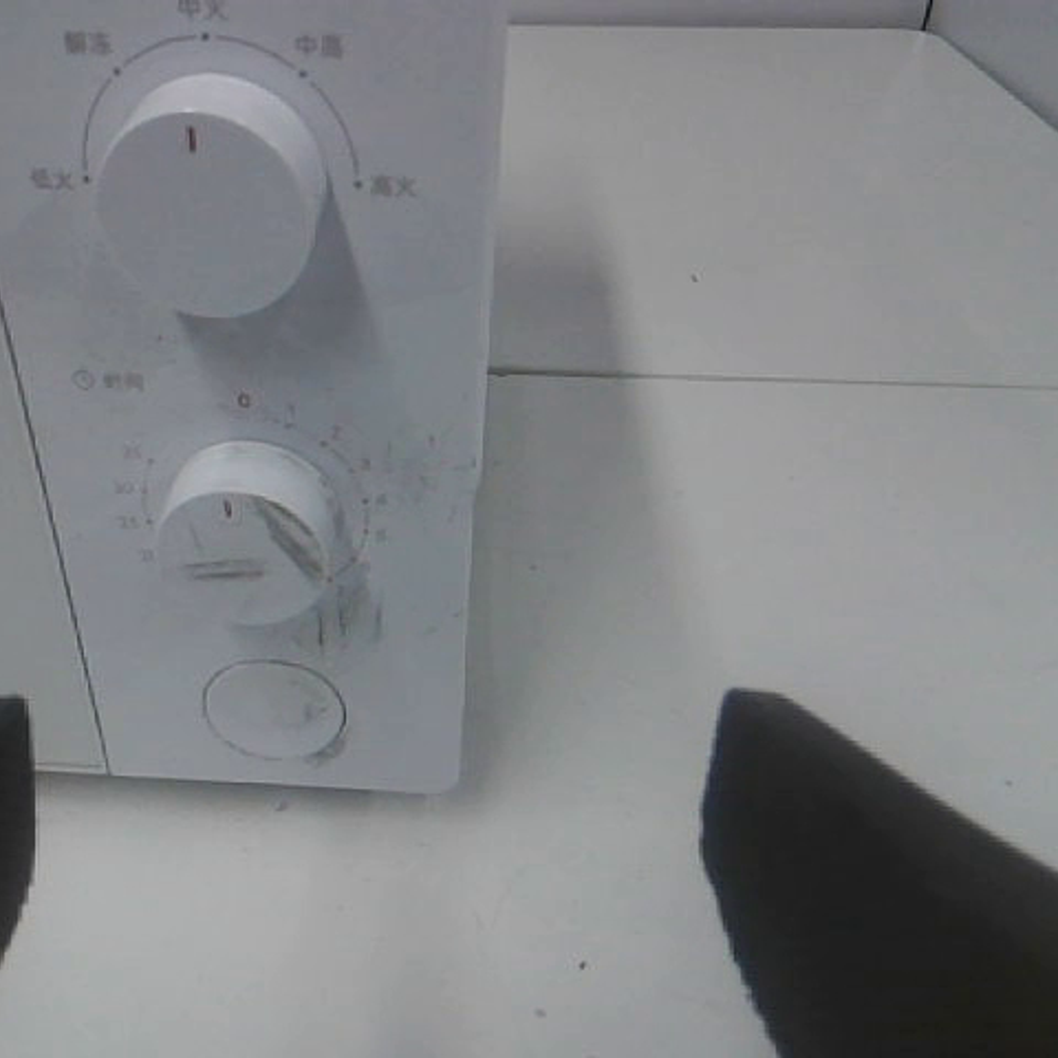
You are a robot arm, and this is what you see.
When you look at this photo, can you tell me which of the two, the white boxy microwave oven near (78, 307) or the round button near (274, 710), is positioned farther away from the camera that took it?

round button

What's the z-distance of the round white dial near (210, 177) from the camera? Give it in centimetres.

17.6

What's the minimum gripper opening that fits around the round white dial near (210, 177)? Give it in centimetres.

3.5

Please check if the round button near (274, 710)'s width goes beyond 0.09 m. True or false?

False.

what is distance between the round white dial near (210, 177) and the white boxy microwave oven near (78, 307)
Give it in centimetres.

4.9

